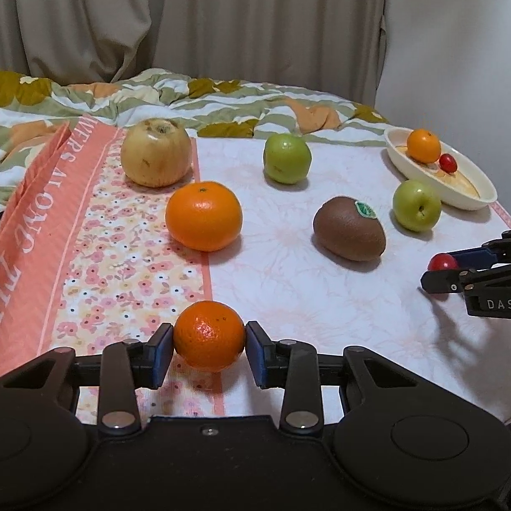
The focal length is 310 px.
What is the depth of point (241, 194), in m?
0.30
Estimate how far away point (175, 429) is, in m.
0.06
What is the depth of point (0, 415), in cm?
5.3
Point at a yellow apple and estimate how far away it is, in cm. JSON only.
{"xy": [156, 158], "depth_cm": 27.1}
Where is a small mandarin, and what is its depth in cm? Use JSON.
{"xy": [209, 336], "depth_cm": 13.7}
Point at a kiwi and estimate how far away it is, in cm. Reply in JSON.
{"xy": [349, 228], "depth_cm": 22.2}
